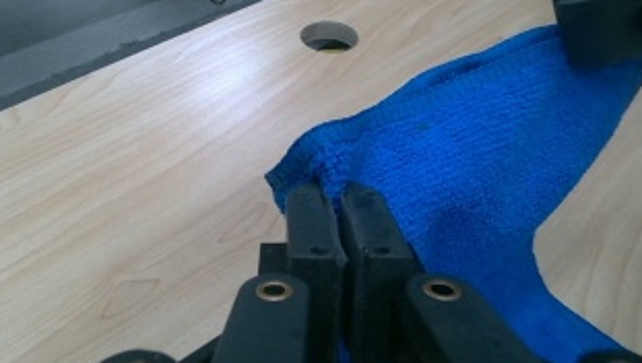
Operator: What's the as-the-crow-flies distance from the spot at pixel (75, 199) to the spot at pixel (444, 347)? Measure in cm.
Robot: 25.1 cm
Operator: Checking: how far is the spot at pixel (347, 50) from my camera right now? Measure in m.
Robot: 0.373 m
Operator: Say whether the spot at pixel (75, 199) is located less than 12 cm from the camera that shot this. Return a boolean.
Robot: false
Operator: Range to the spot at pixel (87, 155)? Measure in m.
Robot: 0.274 m
